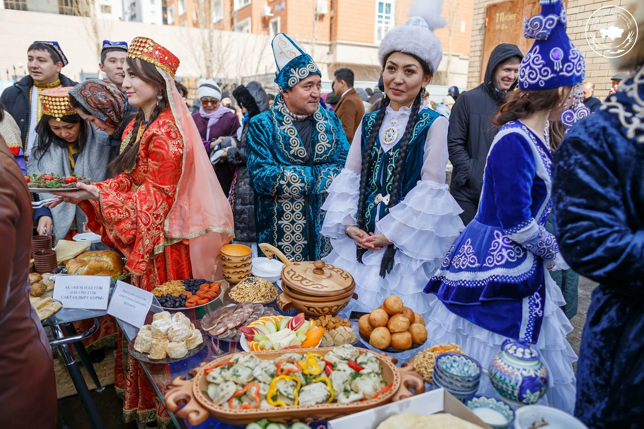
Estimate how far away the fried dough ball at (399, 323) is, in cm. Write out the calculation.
Edges: (387, 324), (410, 324)
Physical span ≈ 8.5 cm
Span in pixels = 410 − 387 = 23 px
Focal length ≈ 400 px
Distance = focal length × physical span ÷ span in pixels = 400 × 8.5 ÷ 23 = 147.8 cm
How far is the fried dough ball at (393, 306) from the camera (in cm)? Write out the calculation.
Edges: (392, 294), (392, 315)
Physical span ≈ 8.1 cm
Span in pixels = 315 − 294 = 21 px
Distance = focal length × physical span ÷ span in pixels = 400 × 8.1 ÷ 21 = 154.3 cm
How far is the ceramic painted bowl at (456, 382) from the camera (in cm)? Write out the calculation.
Edges: (432, 379), (479, 385)
Physical span ≈ 13.8 cm
Span in pixels = √((479 − 432)² + (385 − 379)²) = 47 px
Distance = focal length × physical span ÷ span in pixels = 400 × 13.8 ÷ 47 = 117.4 cm
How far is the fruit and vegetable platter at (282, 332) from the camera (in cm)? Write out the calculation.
Edges: (242, 334), (323, 329)
Physical span ≈ 30.5 cm
Span in pixels = √((323 − 242)² + (334 − 329)²) = 81 px
Distance = focal length × physical span ÷ span in pixels = 400 × 30.5 ÷ 81 = 150.6 cm
